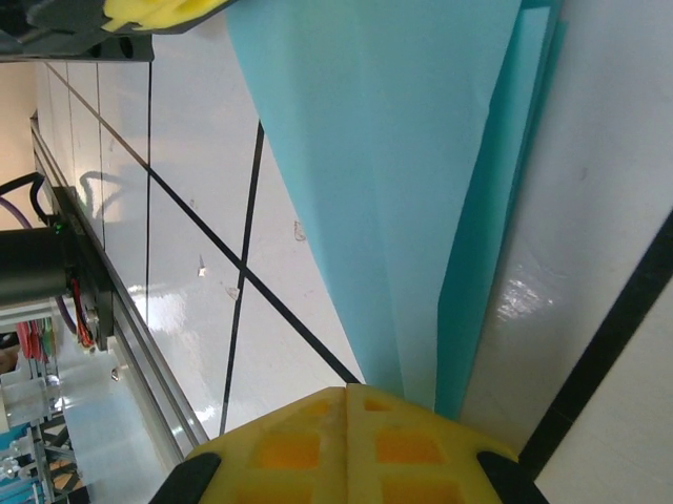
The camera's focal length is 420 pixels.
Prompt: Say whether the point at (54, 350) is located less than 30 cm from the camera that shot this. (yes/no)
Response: no

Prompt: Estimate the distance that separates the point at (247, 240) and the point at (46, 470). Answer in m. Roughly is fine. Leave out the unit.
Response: 4.03

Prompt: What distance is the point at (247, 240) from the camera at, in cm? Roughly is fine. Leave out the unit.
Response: 14

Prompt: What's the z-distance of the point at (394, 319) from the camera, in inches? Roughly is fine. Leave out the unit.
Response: 3

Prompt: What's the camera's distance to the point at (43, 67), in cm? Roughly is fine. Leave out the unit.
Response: 42

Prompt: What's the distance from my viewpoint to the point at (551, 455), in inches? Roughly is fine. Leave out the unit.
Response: 3

